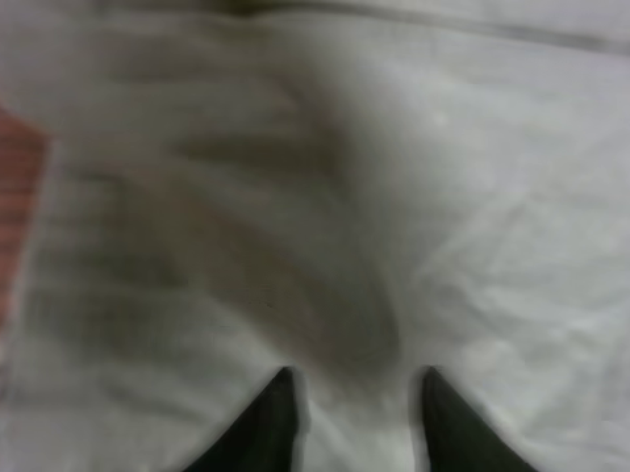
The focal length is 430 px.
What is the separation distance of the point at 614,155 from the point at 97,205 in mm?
187

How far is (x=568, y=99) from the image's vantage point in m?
0.156

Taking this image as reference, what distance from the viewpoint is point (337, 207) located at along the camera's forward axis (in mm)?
151

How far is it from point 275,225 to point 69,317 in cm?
6.7

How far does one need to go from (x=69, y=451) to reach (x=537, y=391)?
163mm

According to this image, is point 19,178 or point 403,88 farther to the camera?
point 403,88

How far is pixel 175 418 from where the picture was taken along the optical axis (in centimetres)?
13.9

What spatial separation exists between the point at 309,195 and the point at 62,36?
0.290 ft

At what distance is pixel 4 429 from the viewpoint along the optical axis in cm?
13.0

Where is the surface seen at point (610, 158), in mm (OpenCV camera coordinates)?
(117, -31, 157)

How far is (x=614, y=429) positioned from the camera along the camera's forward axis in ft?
0.554

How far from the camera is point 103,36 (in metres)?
0.139

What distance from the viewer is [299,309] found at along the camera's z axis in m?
0.147

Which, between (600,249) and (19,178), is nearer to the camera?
(19,178)

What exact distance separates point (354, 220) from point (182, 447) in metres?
0.092

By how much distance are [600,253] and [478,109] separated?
7.7cm

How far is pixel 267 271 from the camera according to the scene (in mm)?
146

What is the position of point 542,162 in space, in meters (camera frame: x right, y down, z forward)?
(0.087, -0.028, 0.155)

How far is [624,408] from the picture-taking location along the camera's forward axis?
169mm

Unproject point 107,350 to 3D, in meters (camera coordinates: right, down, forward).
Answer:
(-0.062, 0.035, 0.136)
